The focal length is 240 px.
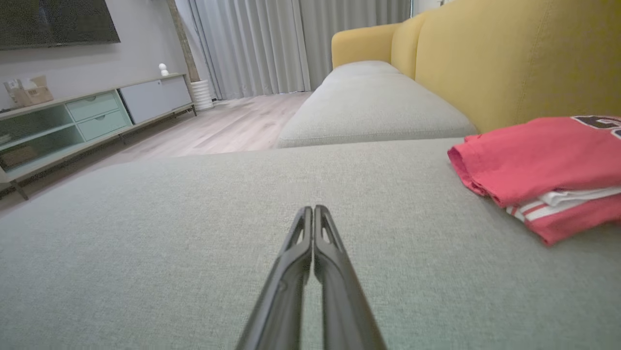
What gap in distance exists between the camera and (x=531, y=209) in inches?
8.04

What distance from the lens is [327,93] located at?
1.021m

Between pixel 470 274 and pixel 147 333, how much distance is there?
0.833ft

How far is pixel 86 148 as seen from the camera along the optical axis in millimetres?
1729

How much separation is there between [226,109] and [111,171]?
2.948 m

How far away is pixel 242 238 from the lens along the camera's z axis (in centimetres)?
24.5

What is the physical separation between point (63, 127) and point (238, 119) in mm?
1362

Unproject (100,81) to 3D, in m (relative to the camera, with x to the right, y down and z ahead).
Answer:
(-1.952, -1.041, 2.130)

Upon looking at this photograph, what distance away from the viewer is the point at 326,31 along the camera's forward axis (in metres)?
3.196

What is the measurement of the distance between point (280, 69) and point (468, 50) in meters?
3.310

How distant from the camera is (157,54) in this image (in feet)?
9.128

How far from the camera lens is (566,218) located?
0.188 m

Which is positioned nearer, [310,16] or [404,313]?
[404,313]

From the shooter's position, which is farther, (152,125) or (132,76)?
(152,125)

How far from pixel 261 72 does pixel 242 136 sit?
216.2 centimetres

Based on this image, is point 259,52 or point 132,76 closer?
point 132,76

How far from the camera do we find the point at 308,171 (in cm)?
34.8

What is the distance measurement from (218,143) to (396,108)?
1537mm

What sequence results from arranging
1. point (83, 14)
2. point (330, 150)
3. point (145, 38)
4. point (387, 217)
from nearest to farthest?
point (387, 217)
point (330, 150)
point (83, 14)
point (145, 38)

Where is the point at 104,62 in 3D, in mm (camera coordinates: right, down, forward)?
(-1956, -1244, 2173)

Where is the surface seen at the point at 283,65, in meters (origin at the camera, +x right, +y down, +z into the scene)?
(-0.402, -1.894, 3.494)

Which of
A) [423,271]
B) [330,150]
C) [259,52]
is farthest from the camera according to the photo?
[259,52]

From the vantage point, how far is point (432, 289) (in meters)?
0.177
